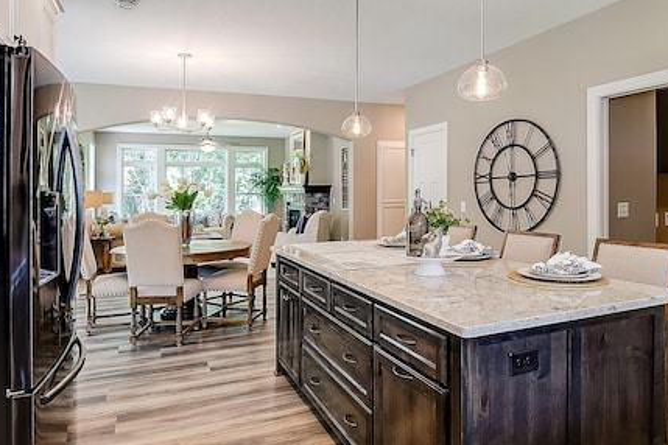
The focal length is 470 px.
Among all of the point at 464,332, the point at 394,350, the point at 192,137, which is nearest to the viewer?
the point at 464,332

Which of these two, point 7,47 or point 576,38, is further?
point 576,38

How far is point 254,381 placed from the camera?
321 cm

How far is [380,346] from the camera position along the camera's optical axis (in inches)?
72.0

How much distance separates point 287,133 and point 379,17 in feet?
25.5

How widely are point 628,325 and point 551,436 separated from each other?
47 centimetres

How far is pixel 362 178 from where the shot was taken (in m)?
7.62

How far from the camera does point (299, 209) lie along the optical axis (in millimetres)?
9978

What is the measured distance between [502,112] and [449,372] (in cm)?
382

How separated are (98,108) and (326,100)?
309 cm

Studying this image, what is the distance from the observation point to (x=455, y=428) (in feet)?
4.59

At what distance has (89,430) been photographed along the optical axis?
260 cm

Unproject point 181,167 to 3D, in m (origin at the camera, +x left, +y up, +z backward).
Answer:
(3.66, 1.35, -11.46)

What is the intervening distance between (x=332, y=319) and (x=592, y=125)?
2781mm

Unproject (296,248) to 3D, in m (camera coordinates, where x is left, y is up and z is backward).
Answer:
(0.24, -0.17, -3.14)

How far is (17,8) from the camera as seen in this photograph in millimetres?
1883

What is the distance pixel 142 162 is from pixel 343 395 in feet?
33.7

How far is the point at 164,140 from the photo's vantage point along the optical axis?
11.2m

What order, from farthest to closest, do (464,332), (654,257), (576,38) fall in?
(576,38), (654,257), (464,332)

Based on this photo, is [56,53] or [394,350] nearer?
[394,350]

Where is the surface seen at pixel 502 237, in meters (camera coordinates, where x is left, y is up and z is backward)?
(-1.71, -0.15, -4.71)

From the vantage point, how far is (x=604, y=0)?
3413mm

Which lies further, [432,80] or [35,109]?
[432,80]
